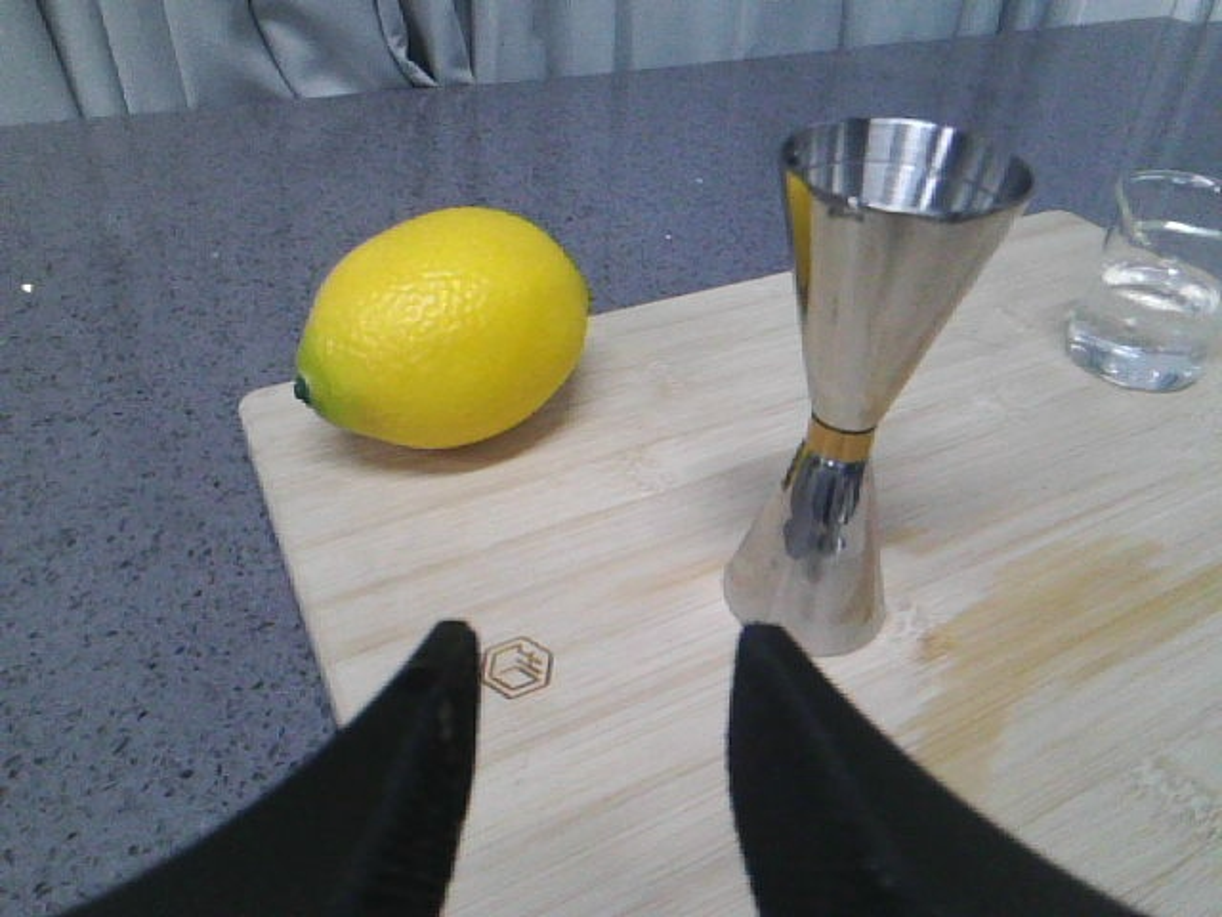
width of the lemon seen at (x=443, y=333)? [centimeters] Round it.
Best guess: 7 cm.

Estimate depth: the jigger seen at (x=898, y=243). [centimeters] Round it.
About 16 cm from the camera.

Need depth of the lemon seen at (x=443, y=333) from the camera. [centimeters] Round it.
25 cm, roughly.

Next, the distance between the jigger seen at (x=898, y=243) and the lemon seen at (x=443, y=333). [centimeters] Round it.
They're about 13 cm apart.

